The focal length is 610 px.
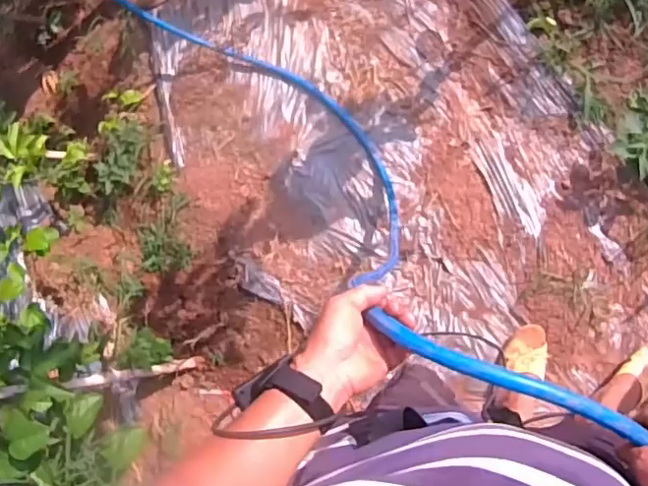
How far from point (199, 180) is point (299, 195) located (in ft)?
0.910

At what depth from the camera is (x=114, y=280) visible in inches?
61.88

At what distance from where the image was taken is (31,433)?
103.8 cm

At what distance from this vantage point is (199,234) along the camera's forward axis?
1534 millimetres

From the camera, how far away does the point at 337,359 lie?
55.0 centimetres

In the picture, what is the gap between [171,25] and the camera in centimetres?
160.2

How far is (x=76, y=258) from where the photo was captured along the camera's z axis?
1.598 m

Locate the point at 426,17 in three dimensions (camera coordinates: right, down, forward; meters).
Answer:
(0.274, -0.589, 1.510)

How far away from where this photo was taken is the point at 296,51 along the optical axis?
155.3cm

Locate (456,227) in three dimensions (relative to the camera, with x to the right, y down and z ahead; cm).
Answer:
(30.7, -3.2, 138.4)

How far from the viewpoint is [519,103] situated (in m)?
1.410

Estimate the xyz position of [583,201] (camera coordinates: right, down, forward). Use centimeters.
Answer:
(60.4, -8.4, 132.2)

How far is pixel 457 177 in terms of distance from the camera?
1401mm
